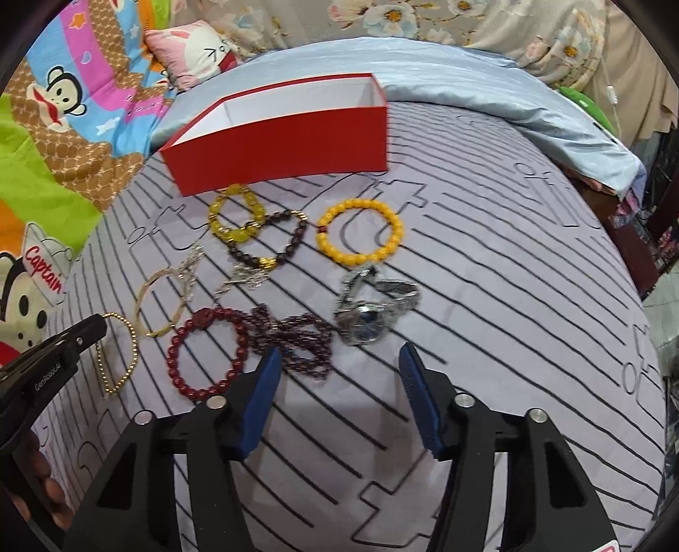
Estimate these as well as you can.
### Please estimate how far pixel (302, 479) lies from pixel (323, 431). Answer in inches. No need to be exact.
1

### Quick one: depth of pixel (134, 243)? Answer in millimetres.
216

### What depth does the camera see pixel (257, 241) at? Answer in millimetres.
193

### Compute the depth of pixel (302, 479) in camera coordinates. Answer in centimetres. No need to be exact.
10

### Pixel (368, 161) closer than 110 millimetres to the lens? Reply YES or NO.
NO

